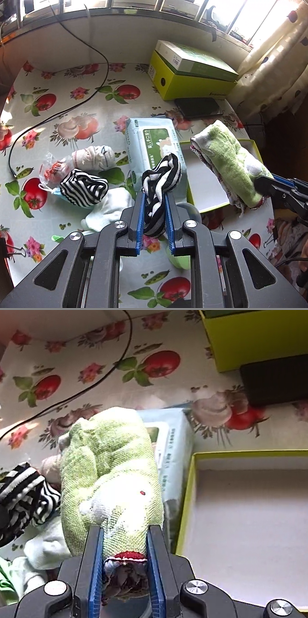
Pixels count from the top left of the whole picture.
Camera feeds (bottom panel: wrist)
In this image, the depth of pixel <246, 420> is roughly 34.0 cm.
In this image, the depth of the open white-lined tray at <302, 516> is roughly 25.7 cm.
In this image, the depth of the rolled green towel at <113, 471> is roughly 14.2 cm.
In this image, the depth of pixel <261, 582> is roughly 24.2 cm.
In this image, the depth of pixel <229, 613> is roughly 6.6 cm.
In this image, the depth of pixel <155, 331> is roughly 49.9 cm.
